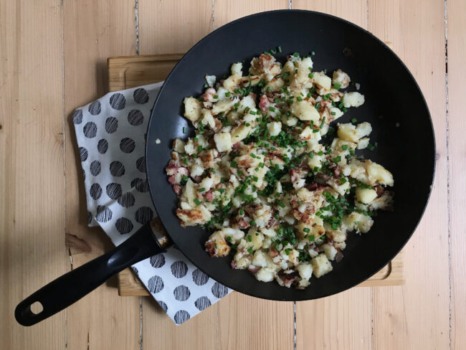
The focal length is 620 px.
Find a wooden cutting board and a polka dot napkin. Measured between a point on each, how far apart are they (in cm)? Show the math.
Wooden cutting board: at (159, 73), depth ≈ 66.6 cm
Polka dot napkin: at (132, 196), depth ≈ 66.0 cm
Difference across the image ≈ 13.4 cm
Depth difference = 66.6 - 66.0 = 0.6 cm
Total distance = √(difference across the image² + depth difference²) = √(13.4² + 0.6²) = 13.4 cm
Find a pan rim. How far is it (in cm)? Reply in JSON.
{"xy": [416, 87], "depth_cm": 62.3}
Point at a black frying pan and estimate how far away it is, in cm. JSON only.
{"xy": [379, 110], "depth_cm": 65.7}
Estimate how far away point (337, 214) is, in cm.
63.6
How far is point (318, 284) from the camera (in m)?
0.637
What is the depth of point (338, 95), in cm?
63.8
